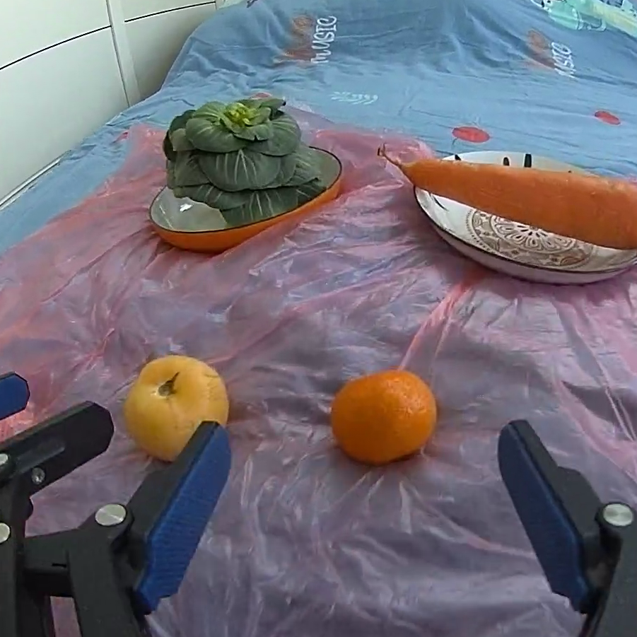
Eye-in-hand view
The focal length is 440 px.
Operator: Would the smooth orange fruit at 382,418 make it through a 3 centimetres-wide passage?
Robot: No.
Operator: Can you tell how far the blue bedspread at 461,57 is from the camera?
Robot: 74.1 centimetres.
